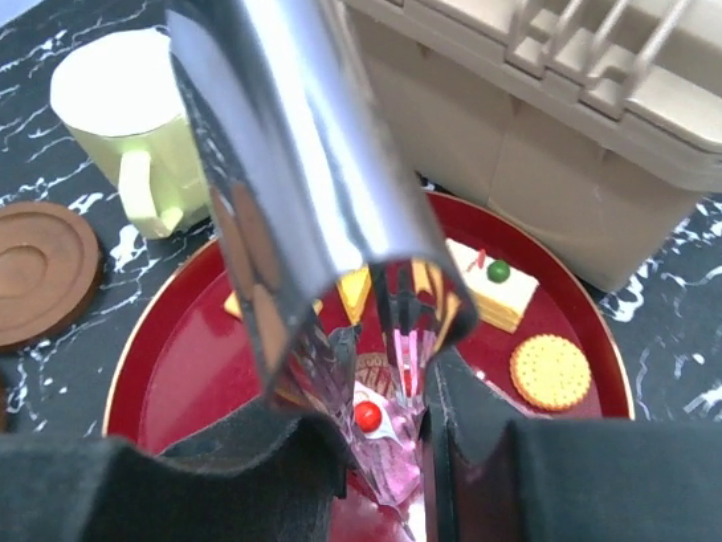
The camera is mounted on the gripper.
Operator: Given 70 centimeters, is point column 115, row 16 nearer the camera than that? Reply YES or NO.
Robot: YES
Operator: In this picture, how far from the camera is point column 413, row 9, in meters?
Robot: ~0.271 meters
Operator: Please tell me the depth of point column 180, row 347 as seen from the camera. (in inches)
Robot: ~14.8 inches
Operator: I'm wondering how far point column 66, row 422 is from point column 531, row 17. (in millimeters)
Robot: ~341 millimeters
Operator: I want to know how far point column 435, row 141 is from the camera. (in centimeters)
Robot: ~38.0 centimeters
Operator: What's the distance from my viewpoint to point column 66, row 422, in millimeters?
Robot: ~360 millimeters
